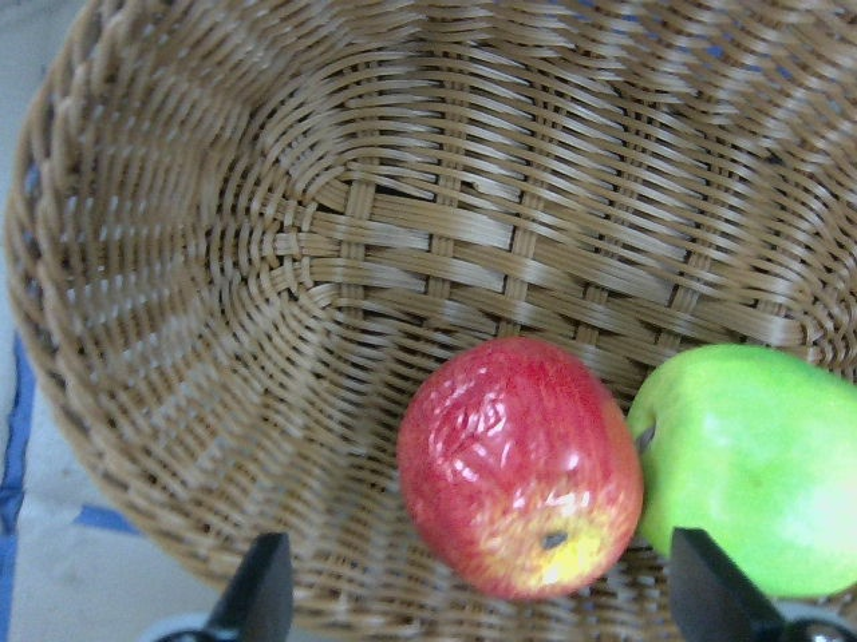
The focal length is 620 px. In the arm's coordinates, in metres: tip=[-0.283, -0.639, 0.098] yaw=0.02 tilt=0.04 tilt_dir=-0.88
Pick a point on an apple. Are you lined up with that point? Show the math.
Apple: pixel (540, 498)
Spot straight below the gripper: (472, 515)
Gap right in the picture ≈ 0.019 m
Gap up in the picture ≈ 0.007 m
Picture right, in the arm's axes = (cos(yaw), sin(yaw)) = (cos(0.02), sin(0.02)) = (1.000, 0.020)
Picture up, in the arm's axes = (-sin(yaw), cos(yaw)) = (-0.020, 1.000)
Move = gap right × picture right + gap up × picture up = 0.019 × (1.000, 0.020) + 0.007 × (-0.020, 1.000) = (0.019, 0.007) m
Goal = tip + move = (-0.283, -0.639) + (0.019, 0.007) = (-0.264, -0.632) m
Distance to move = √(0.019² + 0.007²) = 0.02025 m
Lined up (within 0.02 m)? 0.02025 ≥ 0.02, so no
